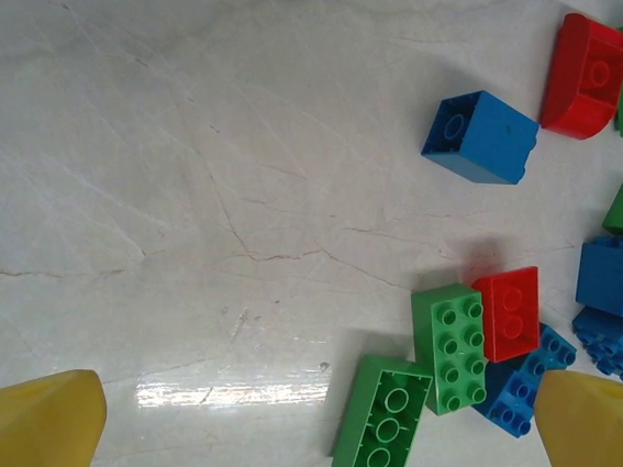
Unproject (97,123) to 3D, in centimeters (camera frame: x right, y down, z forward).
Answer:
(-8.7, -4.5, 17.5)

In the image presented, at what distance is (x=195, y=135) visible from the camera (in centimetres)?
18.8

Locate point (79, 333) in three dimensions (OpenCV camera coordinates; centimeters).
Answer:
(-9.9, 4.3, 18.4)

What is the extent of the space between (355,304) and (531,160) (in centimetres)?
13.4

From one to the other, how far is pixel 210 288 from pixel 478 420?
0.606 ft

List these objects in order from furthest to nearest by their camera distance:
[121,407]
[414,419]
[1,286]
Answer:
1. [414,419]
2. [121,407]
3. [1,286]

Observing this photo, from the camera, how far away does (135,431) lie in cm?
19.7

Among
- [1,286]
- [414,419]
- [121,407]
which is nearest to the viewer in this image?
[1,286]

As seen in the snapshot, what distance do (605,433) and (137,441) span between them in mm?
191

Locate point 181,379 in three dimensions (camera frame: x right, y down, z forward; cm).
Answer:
(-6.0, 6.8, 20.1)

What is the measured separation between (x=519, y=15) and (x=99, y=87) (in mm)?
216

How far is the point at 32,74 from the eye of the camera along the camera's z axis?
16.6 centimetres

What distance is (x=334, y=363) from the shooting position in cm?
22.5

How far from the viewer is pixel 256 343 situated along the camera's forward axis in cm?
21.0

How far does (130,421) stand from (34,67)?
0.506 feet

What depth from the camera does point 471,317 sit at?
0.221 meters

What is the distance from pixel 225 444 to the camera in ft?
0.695

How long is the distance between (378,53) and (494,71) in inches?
2.79

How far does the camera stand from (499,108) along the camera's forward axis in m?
0.198

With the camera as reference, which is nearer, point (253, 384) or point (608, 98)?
point (253, 384)

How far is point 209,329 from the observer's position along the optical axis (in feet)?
0.661
